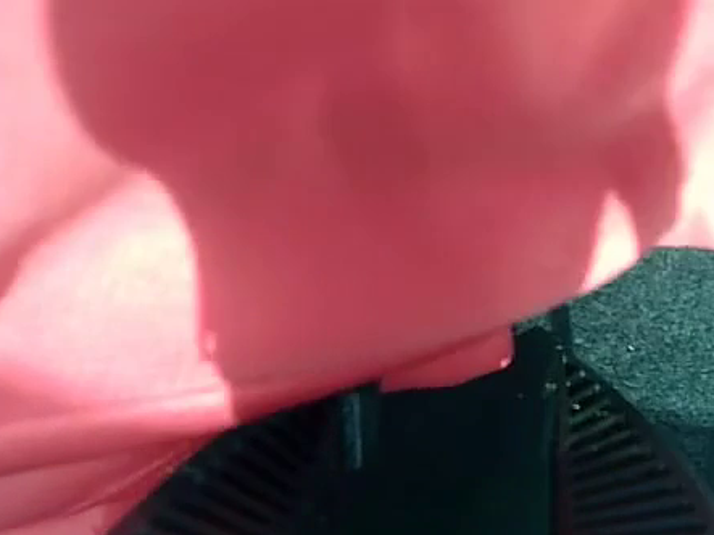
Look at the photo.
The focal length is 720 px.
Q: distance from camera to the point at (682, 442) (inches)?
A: 5.8 in
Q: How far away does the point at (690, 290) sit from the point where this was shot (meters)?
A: 0.131 m
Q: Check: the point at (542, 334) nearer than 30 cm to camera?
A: Yes
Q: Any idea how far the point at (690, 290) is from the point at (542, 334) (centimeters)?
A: 2.9 cm
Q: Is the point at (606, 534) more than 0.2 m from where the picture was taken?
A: No
